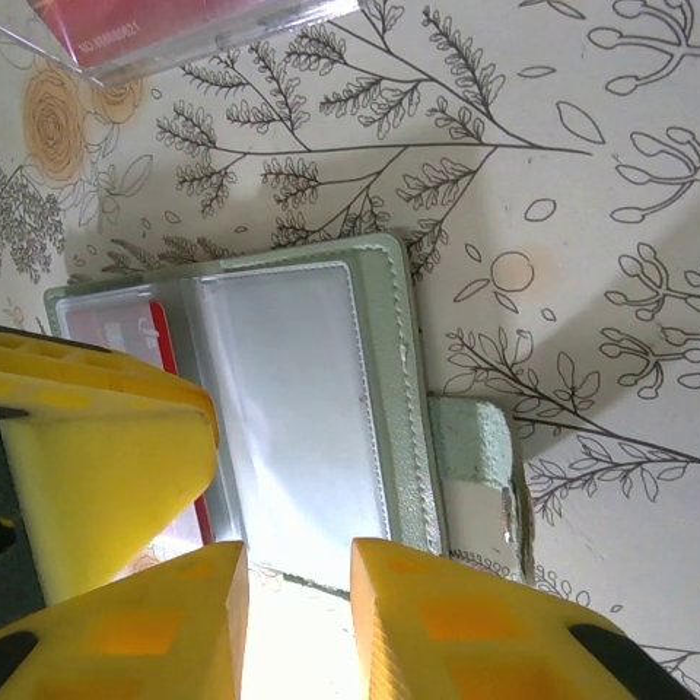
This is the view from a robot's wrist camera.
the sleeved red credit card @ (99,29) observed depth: 0.161 m
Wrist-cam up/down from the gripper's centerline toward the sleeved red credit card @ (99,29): Up
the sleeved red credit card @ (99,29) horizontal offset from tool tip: Left by 0.055 m
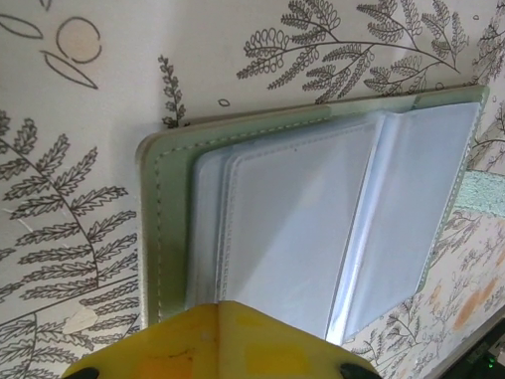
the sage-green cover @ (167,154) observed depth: 0.077 m
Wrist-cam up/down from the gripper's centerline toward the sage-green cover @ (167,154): Up
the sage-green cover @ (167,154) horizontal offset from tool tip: Left by 0.011 m
